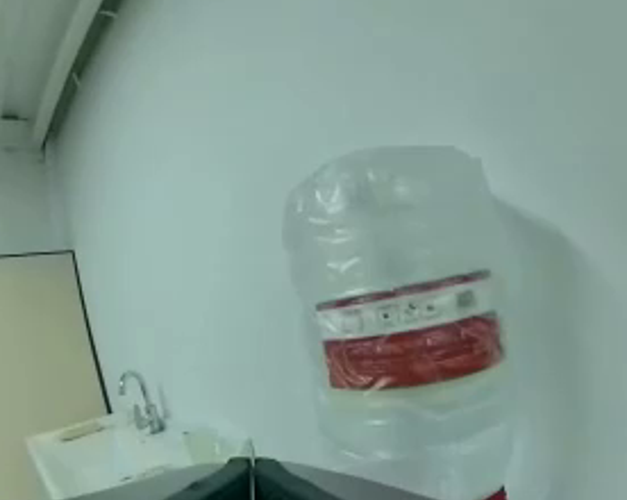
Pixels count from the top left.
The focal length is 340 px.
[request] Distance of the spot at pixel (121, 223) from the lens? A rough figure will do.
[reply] The camera is 129 cm from the spot at pixel (121, 223).
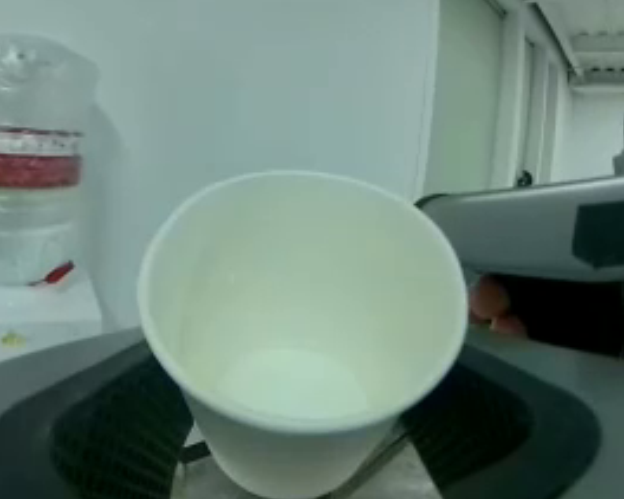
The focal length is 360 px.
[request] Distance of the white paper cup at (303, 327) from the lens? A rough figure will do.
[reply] The camera is 10 cm from the white paper cup at (303, 327).
